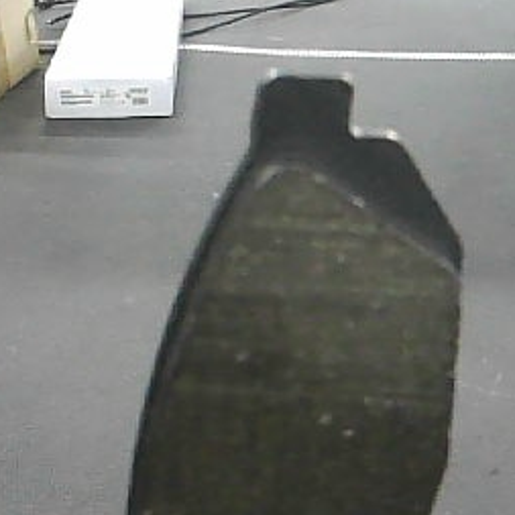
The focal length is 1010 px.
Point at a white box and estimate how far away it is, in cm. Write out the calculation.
Position in the image: (110, 70)
Opposite edges: (62, 40), (178, 40)
Span in the image = 178 - 62 = 116 px
Real span ≈ 13.6 cm
Depth = focal length · real span / span in the image = 1010 · 13.6 / 116 = 118.4 cm
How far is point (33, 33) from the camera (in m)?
1.239
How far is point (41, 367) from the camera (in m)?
0.681
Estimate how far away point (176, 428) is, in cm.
11.4
